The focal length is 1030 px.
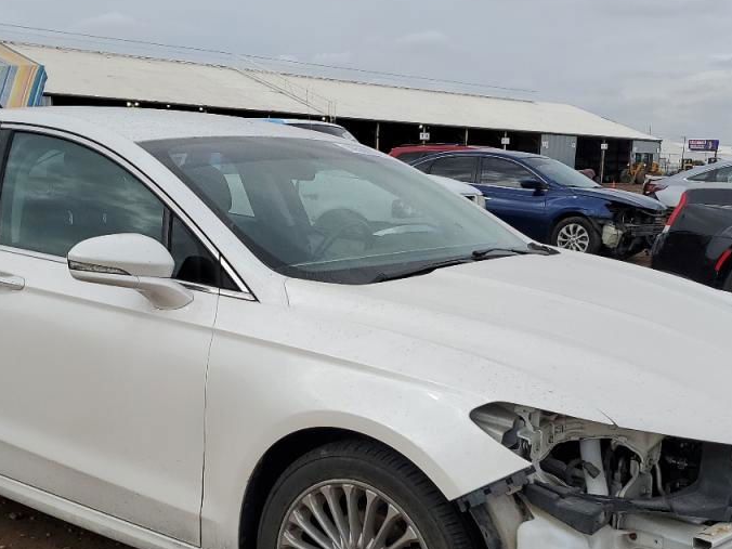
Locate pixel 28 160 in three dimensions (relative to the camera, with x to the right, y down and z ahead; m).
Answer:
(-1.23, -0.41, 3.79)

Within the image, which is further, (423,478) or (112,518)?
(112,518)

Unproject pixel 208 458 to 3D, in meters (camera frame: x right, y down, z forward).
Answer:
(-0.47, 0.55, 3.04)

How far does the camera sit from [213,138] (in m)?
3.75

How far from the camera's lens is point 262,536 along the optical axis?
296 centimetres

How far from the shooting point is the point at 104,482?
3.32m

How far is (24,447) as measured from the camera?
353 centimetres

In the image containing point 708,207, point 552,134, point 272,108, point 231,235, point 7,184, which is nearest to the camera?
point 231,235

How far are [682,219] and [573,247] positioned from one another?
17.5ft

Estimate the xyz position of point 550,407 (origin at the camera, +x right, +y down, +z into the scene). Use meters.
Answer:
(0.46, 0.33, 2.56)

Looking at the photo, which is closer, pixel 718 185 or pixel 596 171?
pixel 718 185

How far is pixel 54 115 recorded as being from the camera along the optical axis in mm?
3848

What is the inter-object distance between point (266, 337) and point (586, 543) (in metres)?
1.06

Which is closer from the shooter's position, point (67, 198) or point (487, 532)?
point (487, 532)

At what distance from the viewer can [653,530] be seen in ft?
8.34

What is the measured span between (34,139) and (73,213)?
39 cm

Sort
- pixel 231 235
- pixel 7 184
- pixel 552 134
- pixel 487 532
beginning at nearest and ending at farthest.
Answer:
pixel 487 532, pixel 231 235, pixel 7 184, pixel 552 134

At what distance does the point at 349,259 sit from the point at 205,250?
462 millimetres

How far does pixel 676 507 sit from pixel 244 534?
126 centimetres

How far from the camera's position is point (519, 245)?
13.3 ft

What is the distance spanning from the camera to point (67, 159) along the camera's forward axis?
367cm

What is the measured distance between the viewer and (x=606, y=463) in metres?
2.66

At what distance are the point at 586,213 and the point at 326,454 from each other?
1131 centimetres
